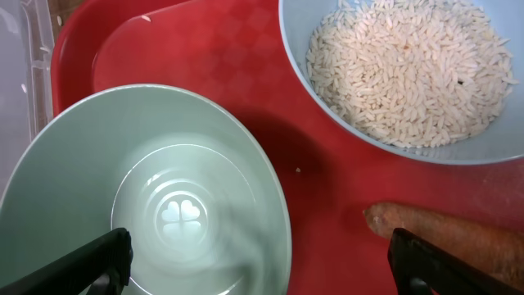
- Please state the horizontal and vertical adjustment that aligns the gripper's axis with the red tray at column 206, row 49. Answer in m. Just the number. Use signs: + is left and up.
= [0.032, 0.055]
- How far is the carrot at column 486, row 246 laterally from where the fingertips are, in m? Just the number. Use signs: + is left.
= -0.091
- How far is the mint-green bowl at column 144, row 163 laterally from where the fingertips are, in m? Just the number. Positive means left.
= 0.063
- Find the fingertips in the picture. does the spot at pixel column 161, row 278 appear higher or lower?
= lower
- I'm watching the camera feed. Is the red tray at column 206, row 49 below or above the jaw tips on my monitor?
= above
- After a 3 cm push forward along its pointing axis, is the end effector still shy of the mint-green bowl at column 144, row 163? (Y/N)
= Y
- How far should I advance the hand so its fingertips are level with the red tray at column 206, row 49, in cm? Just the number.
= 9.5
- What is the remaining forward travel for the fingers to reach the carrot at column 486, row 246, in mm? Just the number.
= 7
